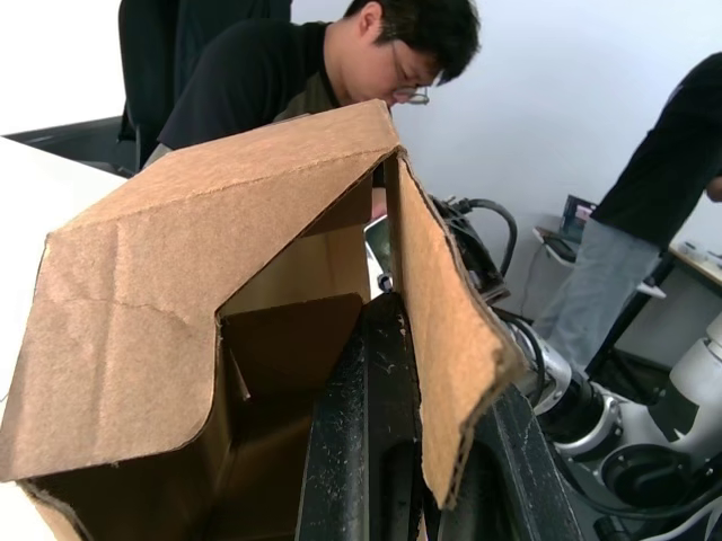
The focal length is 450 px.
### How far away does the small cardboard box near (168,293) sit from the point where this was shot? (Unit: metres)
0.068 metres

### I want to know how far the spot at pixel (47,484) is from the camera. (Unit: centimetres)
6.3 centimetres

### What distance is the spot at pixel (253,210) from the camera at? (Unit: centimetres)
7.2 centimetres

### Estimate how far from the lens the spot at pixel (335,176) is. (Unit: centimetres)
7.3 centimetres

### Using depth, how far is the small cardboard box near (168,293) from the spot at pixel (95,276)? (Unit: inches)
0.6 inches

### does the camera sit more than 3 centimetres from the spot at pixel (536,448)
Yes

